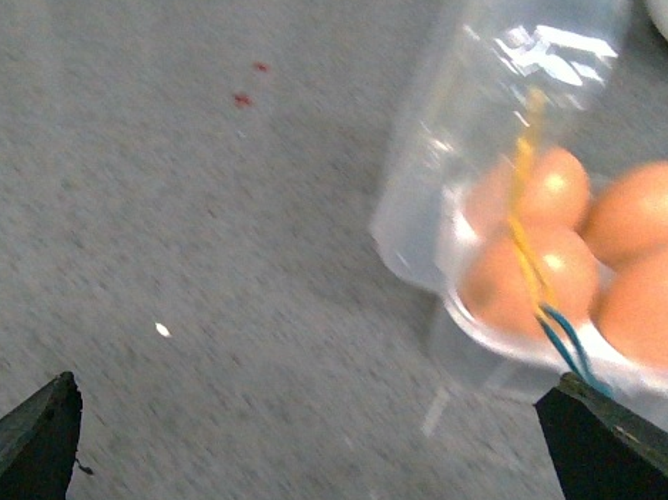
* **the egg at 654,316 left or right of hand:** right
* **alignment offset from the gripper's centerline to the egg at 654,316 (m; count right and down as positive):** 0.116, 0.030
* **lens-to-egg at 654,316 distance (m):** 0.176
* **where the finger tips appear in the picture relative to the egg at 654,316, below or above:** below
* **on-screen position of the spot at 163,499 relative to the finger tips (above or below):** below
